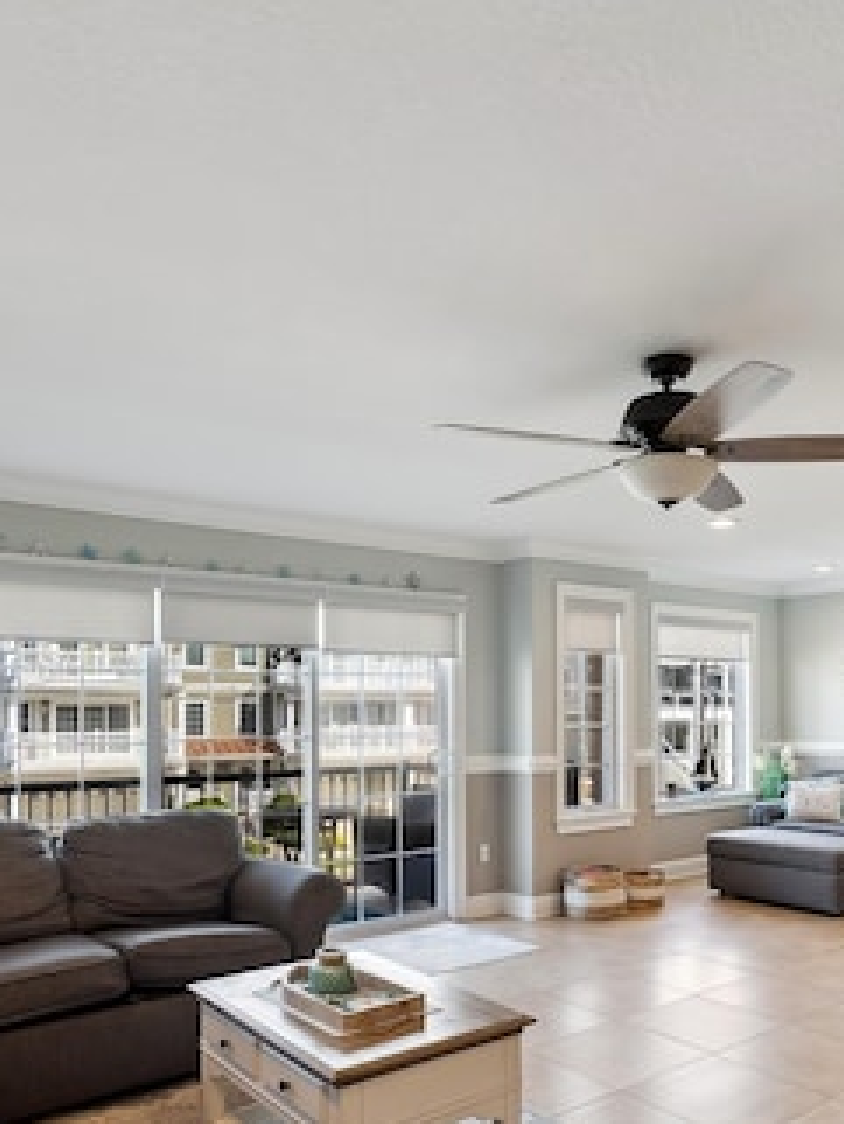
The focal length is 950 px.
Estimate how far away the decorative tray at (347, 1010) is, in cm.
254.1
